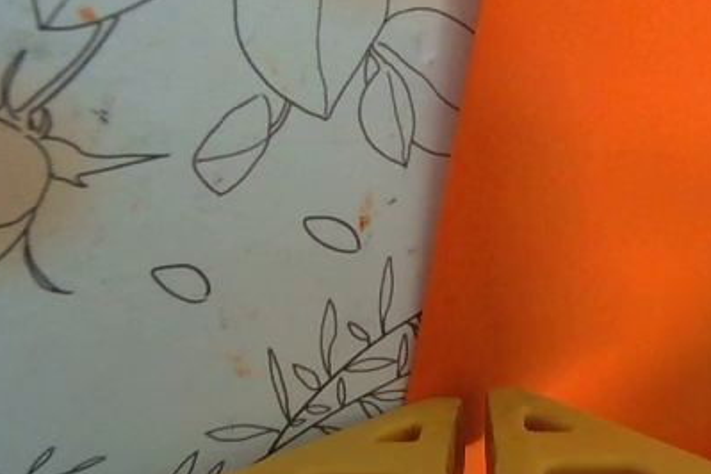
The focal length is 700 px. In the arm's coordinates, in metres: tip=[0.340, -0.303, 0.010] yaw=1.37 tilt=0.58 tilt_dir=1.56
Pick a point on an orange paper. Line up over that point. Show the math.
Orange paper: pixel (697, 49)
Going straight down, the gripper lands at: (466, 419)
Offset right in the image ≈ 0.037 m
Offset up in the image ≈ 0.046 m
Image right, in the arm's axes = (cos(yaw), sin(yaw)) = (cos(1.37), sin(1.37)) = (0.199, 0.980)
Image up, in the arm's axes = (-sin(yaw), cos(yaw)) = (-0.980, 0.199)
Move = offset right × image right + offset up × image up = 0.037 × (0.199, 0.980) + 0.046 × (-0.980, 0.199) = (-0.038, 0.045) m
Goal = tip + move = (0.340, -0.303) + (-0.038, 0.045) = (0.302, -0.258) m
Distance to move = √((-0.038)² + 0.045²) = 0.059 m
Lined up before moving (within 0.02 m)? 0.059 ≥ 0.02, so no
